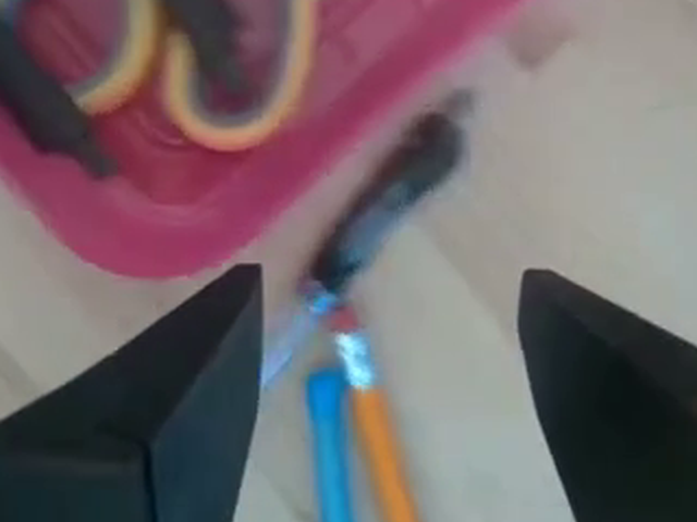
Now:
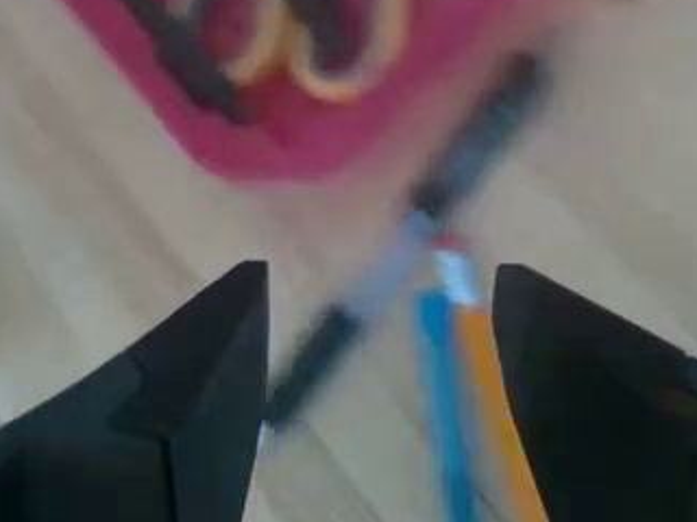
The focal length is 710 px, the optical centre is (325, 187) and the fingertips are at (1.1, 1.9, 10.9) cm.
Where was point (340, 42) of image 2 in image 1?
[232, 70]
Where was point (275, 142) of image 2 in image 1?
[144, 204]
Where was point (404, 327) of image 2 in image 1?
[293, 412]
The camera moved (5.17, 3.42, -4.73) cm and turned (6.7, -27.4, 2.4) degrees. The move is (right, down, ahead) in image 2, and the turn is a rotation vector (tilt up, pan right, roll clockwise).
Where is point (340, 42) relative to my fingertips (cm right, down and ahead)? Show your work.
Match in image 1: (232, 70)
Lens distortion: small
With the camera's turn undone = (232, 70) rotated by (-6.7, 27.4, -2.4) degrees = (578, 148)
Parallax in x = 578 - 340 = 238 px
Pixels from centre = 578 - 325 = 253 px
Depth = (focal length · move right - pixels from centre · move ahead) / parallax = (710 · 5.17 - 253 · (-4.73)) / 238 = (3670.7 - (-1196.69)) / 238 = 4867.39 / 238 = 20.5 cm
Right of the camera = (x - centre x) · depth / focal length = (340 - 325) · 20.5 / 710 = 0.4 cm
Down from the camera = (y - centre y) · depth / focal length = (42 - 187) · 20.5 / 710 = -4.2 cm
From the fingertips = (right, down, depth) - fingertips = (0.4, -4.2, 20.5) - (1.1, 1.9, 10.9) = (-0.7, -6.1, 9.6) cm
If I closed now, would that point be between the fingertips? no
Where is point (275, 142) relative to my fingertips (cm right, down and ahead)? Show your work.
Match in image 1: (144, 204)
Lens distortion: small
With the camera's turn undone = (144, 204) rotated by (-6.7, 27.4, -2.4) degrees = (493, 289)
Parallax in x = 493 - 275 = 218 px
Pixels from centre = 493 - 325 = 168 px
Depth = (focal length · move right - pixels from centre · move ahead) / parallax = (710 · 5.17 - 168 · (-4.73)) / 218 = (3670.7 - (-794.64)) / 218 = 4465.34 / 218 = 20.5 cm
Right of the camera = (x - centre x) · depth / focal length = (275 - 325) · 20.5 / 710 = -1.4 cm
Down from the camera = (y - centre y) · depth / focal length = (142 - 187) · 20.5 / 710 = -1.3 cm
From the fingertips = (right, down, depth) - fingertips = (-1.4, -1.3, 20.5) - (1.1, 1.9, 10.9) = (-2.5, -3.2, 9.6) cm
If I closed now, would that point be between the fingertips? no
